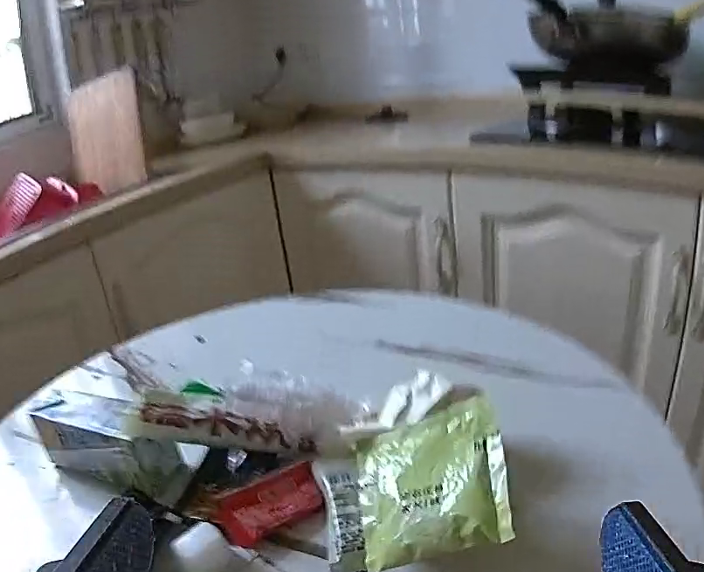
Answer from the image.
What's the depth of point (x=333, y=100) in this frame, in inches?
63.5 in.

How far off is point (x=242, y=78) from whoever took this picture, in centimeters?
165.4 cm.

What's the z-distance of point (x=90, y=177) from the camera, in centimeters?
107.8 cm.

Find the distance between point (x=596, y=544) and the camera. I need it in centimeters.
23.1 cm.

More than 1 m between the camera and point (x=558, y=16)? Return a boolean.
False

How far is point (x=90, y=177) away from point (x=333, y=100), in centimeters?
81.3 cm.

